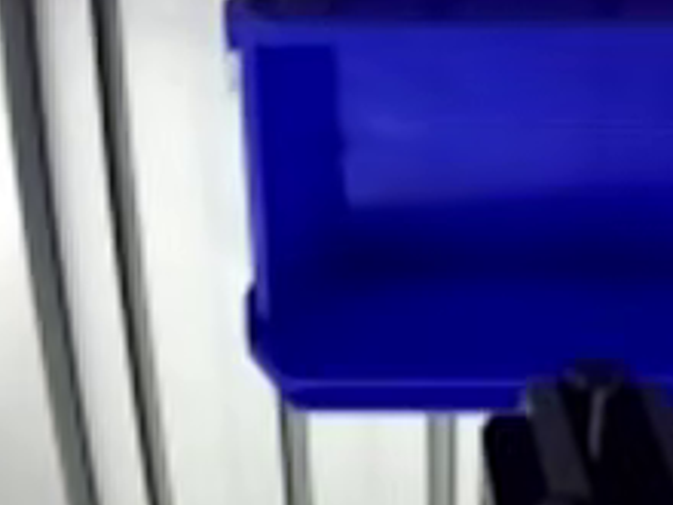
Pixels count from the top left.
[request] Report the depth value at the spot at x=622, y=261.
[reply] Approx. 358 mm.
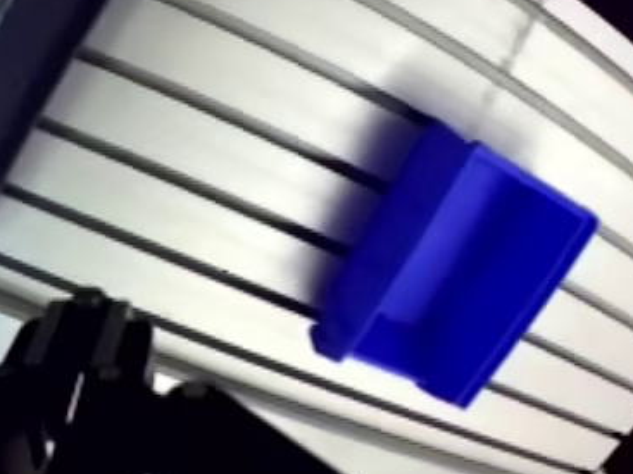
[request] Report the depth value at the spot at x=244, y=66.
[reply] Approx. 375 mm.
